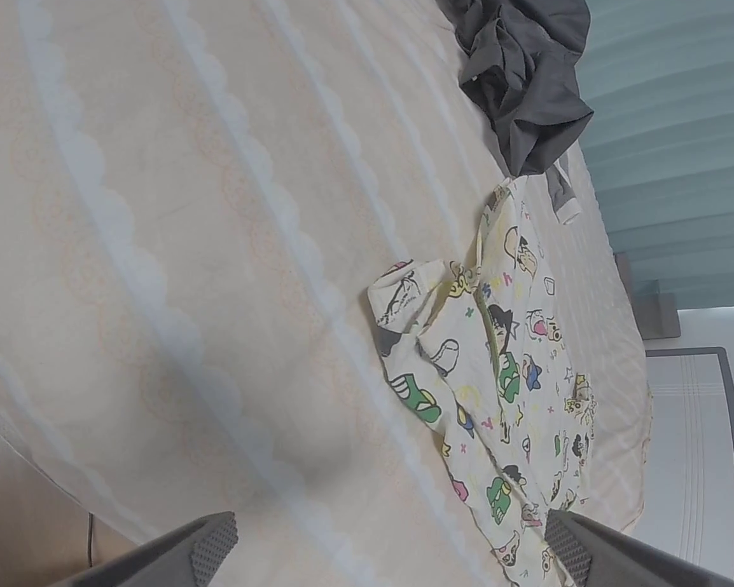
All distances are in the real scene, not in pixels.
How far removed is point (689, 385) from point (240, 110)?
1.614 m

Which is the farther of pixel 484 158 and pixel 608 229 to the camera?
pixel 608 229

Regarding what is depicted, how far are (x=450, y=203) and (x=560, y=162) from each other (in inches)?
17.19

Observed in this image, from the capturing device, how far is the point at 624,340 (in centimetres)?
79.9

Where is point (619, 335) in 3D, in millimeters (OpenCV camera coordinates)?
(739, 95, 807)

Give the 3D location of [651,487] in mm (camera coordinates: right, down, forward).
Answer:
(908, 576, 699)

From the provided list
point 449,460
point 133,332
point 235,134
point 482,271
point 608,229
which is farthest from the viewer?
point 608,229

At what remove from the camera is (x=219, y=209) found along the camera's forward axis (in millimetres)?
150

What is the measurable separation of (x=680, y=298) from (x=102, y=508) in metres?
2.144

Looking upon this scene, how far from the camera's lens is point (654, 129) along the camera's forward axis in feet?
3.308

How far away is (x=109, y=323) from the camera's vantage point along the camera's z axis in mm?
112

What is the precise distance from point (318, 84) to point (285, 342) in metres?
0.172

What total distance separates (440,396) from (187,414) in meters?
0.156

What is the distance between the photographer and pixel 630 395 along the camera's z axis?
0.668m

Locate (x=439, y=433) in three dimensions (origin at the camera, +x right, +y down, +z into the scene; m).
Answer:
(0.052, 0.100, 0.218)

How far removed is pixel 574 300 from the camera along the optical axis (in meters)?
0.560

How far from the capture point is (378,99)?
249 millimetres

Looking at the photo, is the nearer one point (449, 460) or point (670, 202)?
point (449, 460)

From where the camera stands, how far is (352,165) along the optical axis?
216mm

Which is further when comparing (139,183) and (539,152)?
(539,152)

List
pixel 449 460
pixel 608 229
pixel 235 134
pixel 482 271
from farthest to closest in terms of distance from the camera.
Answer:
pixel 608 229 > pixel 482 271 > pixel 449 460 > pixel 235 134

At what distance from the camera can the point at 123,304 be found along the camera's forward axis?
0.116 m

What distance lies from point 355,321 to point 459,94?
0.322 m
